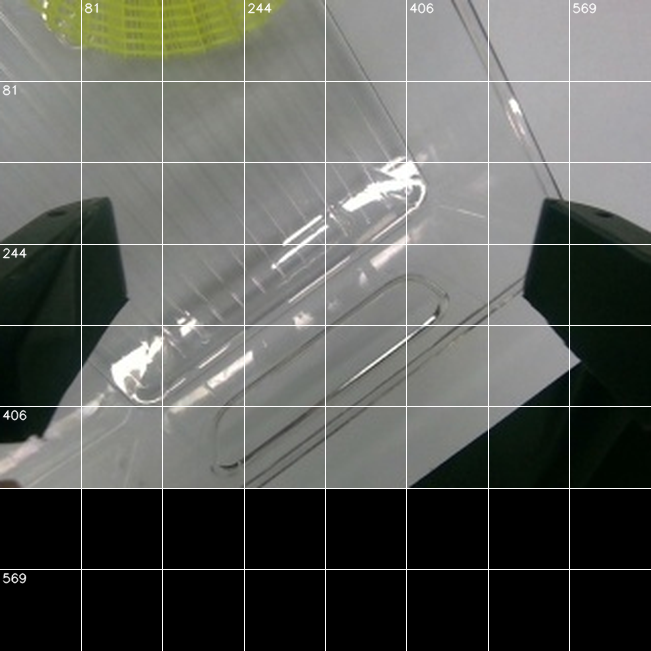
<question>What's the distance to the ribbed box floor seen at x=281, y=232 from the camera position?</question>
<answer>~17.8 centimetres</answer>
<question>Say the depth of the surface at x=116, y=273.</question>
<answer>~9.1 centimetres</answer>
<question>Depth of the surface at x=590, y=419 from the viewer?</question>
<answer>~28.9 centimetres</answer>
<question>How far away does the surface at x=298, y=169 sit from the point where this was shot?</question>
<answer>~17.3 centimetres</answer>
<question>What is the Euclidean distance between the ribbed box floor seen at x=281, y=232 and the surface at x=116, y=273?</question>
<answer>~9.2 centimetres</answer>
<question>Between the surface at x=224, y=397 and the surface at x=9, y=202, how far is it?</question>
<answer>~11.4 centimetres</answer>
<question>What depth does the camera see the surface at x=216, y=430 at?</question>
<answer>~19.4 centimetres</answer>
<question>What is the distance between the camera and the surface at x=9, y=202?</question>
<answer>~14.9 centimetres</answer>
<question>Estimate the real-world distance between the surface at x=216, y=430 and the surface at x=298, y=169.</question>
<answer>~12.0 centimetres</answer>
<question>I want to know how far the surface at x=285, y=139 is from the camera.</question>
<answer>~16.9 centimetres</answer>
